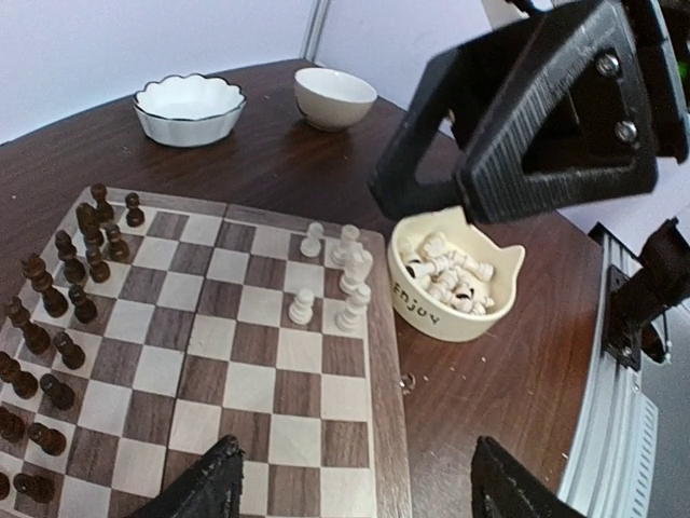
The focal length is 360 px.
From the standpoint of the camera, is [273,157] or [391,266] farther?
[273,157]

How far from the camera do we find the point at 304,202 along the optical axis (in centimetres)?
37.1

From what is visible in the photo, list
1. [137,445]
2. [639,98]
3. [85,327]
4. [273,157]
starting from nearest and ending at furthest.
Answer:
[639,98]
[137,445]
[85,327]
[273,157]

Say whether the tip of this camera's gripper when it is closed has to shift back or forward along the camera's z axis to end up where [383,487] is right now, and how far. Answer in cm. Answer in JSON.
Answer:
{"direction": "forward", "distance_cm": 9.5}

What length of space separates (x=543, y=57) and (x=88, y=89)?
0.577 metres

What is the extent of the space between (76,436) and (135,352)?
0.066 meters

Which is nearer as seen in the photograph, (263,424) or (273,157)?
(263,424)

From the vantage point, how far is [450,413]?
259 mm

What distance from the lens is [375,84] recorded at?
699mm

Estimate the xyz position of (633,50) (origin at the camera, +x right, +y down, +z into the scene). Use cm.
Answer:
(8.5, -6.7, 7.4)

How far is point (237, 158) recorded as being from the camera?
1.285 ft

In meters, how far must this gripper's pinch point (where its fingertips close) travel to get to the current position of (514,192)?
0.081

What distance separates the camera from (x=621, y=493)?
235 mm

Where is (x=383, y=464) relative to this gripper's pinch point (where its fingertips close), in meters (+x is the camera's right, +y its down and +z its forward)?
(0.016, 0.064, 0.105)

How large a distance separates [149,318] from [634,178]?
0.860 feet

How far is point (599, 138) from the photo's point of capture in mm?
92

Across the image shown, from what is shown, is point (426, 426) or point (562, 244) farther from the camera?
point (562, 244)

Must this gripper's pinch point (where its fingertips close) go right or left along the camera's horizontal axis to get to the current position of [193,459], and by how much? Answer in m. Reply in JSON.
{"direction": "left", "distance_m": 0.090}

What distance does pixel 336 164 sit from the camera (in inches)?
17.10

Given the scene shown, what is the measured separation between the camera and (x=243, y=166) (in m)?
0.383

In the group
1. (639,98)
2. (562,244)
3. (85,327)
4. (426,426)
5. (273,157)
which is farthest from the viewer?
(562,244)

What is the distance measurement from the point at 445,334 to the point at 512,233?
0.759 feet

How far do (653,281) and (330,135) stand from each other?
18.51 inches

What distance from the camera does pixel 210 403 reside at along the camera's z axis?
192mm

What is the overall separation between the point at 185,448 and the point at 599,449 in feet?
1.150

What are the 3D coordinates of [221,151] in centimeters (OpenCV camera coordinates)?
(-15.6, -13.8, 39.1)

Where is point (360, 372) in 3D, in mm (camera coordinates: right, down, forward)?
(4, 68, 236)
